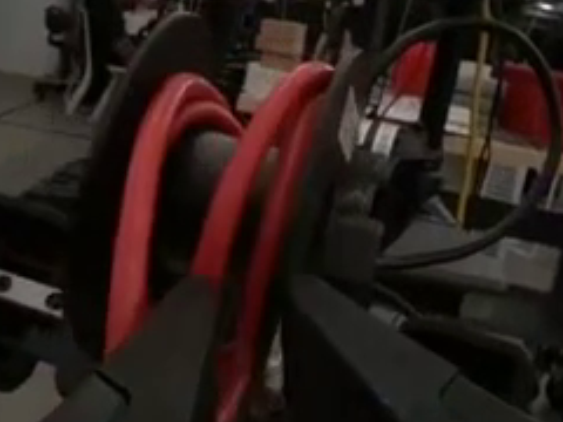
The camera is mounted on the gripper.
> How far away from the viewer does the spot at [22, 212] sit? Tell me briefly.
Maybe 25.5 centimeters.
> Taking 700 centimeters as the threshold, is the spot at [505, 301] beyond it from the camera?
no
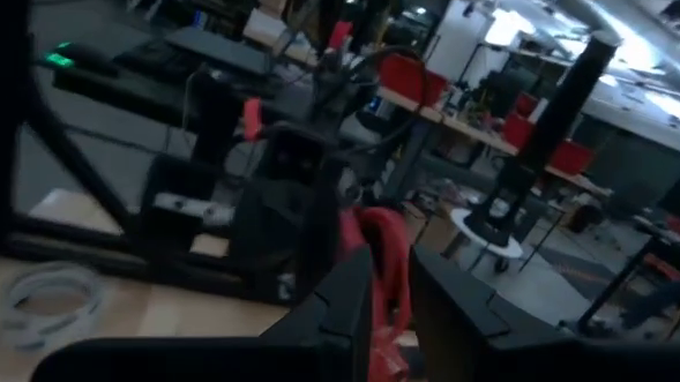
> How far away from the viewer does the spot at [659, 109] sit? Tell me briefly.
Maybe 455.8 centimeters.
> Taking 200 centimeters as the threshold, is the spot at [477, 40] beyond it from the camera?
yes
